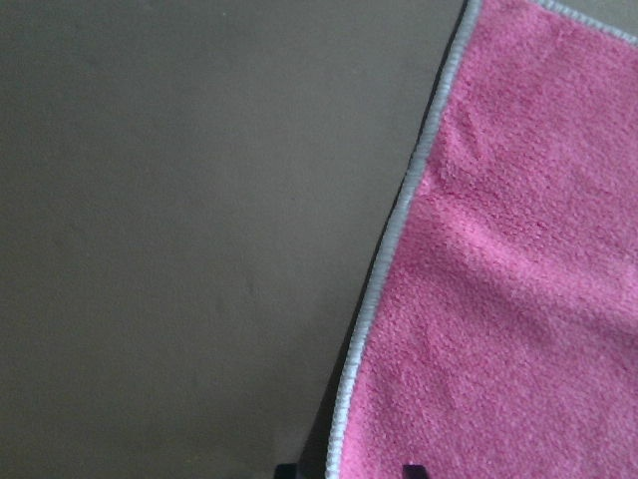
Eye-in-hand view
Taking depth into account, the spot at pixel (255, 30) and the spot at pixel (42, 263) are 12.5 centimetres apart.
The spot at pixel (544, 203) has a depth from the camera of 19.3 centimetres.
The camera's distance to the spot at pixel (255, 30) comes out to 19.3 centimetres.
The camera is separated from the spot at pixel (410, 398) by 17.9 centimetres.
From where the picture was taken, the spot at pixel (391, 212) is about 19.0 centimetres away.
Looking through the camera, the spot at pixel (93, 337) is about 17.1 centimetres away.
distance from the spot at pixel (93, 337) to the spot at pixel (544, 203) is roughly 18.6 centimetres
